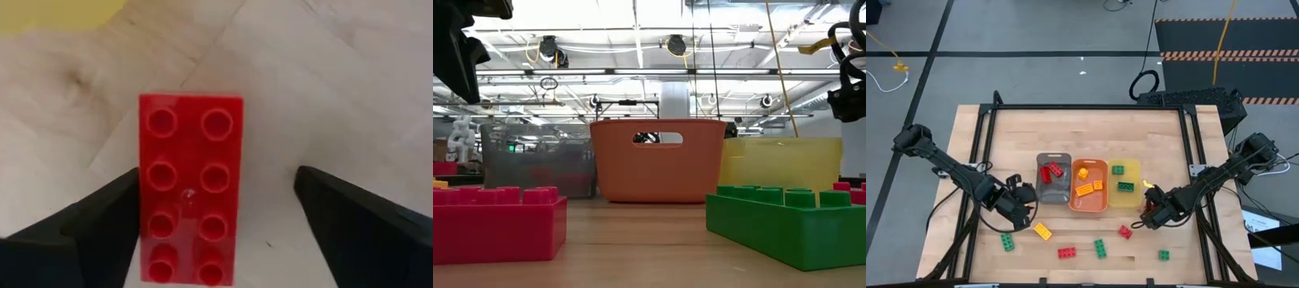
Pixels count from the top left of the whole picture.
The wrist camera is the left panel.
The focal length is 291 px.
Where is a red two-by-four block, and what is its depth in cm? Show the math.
Pixel: (191, 189)
Endpoints: (139, 188), (238, 191)
Size in pixels = √((238 − 139)² + (191 − 188)²) = 99 px
Physical size ≈ 3.0 cm
Depth = focal length × physical size ÷ size in pixels = 291 × 3.0 ÷ 99 = 8.8 cm
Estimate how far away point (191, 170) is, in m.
0.09
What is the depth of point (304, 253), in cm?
10.7
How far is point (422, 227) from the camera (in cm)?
6.1
